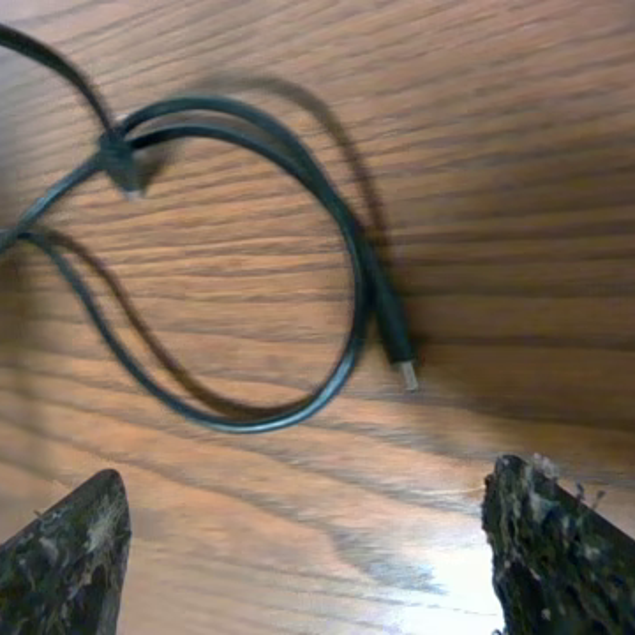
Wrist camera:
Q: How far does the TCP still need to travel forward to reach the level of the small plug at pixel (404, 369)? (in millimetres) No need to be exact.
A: 57 mm from the fingertips.
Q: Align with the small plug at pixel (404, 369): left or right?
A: The small plug at pixel (404, 369)? right.
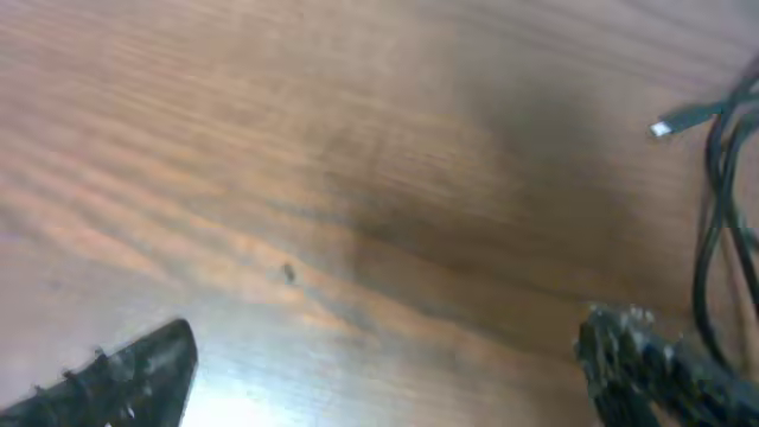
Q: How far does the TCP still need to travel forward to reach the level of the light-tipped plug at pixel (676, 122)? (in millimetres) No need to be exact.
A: 151 mm from the fingertips.
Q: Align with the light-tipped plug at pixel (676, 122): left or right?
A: The light-tipped plug at pixel (676, 122)? right.
